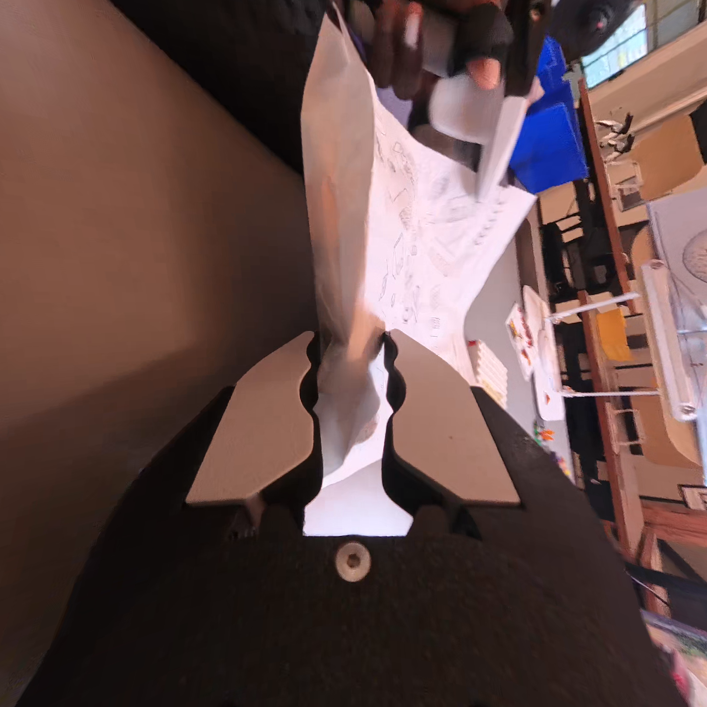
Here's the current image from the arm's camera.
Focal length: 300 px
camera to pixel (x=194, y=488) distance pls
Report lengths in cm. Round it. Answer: ~6 cm
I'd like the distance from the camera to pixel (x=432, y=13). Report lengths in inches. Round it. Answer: ~7 in
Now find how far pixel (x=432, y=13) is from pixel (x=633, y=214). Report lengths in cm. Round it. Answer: ~488 cm
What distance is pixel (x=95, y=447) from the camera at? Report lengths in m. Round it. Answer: ~0.10 m
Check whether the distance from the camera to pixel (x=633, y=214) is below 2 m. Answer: no
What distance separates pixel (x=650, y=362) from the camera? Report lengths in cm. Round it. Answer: ~182 cm
